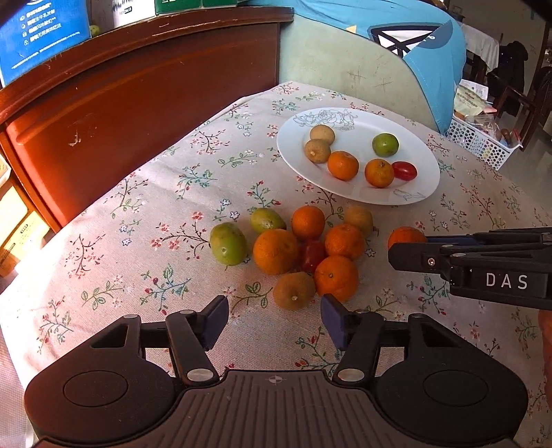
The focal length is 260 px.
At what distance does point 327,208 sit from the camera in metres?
0.239

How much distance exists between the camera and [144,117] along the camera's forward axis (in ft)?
0.829

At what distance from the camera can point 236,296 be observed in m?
0.181

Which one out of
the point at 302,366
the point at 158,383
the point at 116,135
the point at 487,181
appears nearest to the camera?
the point at 158,383

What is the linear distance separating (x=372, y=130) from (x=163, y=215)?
0.959ft

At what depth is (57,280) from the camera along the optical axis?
174 mm

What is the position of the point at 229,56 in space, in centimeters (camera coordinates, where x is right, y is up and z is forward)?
(-6.9, 26.7, 30.3)

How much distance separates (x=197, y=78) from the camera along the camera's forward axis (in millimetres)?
284

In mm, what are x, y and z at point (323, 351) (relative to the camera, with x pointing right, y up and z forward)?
(31, -75, 156)

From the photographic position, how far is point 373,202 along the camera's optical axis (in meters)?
0.224

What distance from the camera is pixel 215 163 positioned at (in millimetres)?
278

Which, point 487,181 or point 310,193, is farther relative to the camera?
point 487,181

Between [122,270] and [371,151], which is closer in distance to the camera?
[122,270]

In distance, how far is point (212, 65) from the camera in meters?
0.291

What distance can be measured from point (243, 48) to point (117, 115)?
21.9 centimetres

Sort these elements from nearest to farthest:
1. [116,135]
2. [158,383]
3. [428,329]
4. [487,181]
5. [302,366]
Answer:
[158,383]
[428,329]
[302,366]
[116,135]
[487,181]

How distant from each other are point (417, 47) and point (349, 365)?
42.3 cm

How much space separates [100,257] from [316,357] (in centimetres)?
20.0

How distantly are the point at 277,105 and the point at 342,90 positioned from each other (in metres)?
0.132

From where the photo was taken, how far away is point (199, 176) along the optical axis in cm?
26.2

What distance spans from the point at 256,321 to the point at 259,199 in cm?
12.0

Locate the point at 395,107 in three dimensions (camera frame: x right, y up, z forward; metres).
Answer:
(0.199, 0.220, 0.358)

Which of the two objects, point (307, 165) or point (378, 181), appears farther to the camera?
point (307, 165)
